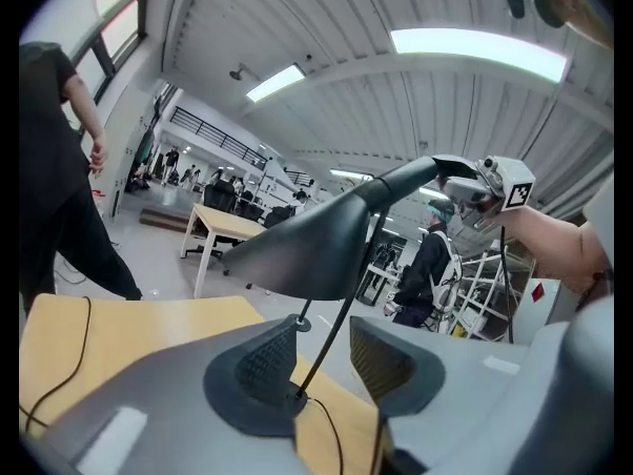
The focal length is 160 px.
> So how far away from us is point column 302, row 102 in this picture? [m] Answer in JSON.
{"result_m": 2.2}
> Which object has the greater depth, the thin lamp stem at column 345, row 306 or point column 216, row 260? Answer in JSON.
{"result": "point column 216, row 260"}
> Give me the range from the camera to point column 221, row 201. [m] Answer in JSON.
{"result_m": 2.2}
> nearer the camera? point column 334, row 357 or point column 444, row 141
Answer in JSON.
{"result": "point column 334, row 357"}
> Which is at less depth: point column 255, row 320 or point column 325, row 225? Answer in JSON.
{"result": "point column 325, row 225"}
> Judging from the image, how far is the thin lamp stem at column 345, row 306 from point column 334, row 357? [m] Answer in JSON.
{"result_m": 1.6}
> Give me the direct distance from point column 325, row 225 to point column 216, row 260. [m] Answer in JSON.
{"result_m": 2.7}
